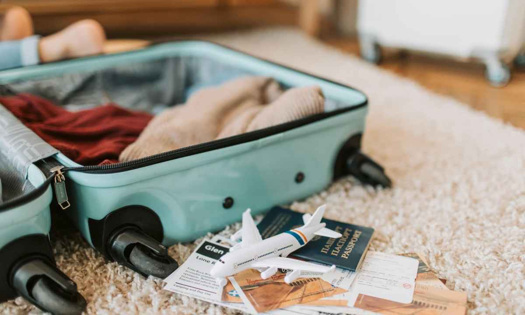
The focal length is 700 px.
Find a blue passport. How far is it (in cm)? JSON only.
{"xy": [321, 244], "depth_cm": 80.8}
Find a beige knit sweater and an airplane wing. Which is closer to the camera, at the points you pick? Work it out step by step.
Beige knit sweater: pixel (225, 114), depth: about 100.5 cm
Airplane wing: pixel (292, 264), depth: about 74.0 cm
Comparison: 74.0 < 100.5
Closer: airplane wing
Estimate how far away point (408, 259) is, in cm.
80.1
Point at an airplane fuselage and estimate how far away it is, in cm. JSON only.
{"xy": [263, 250], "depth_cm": 75.2}
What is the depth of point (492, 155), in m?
1.07
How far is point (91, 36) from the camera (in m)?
1.17
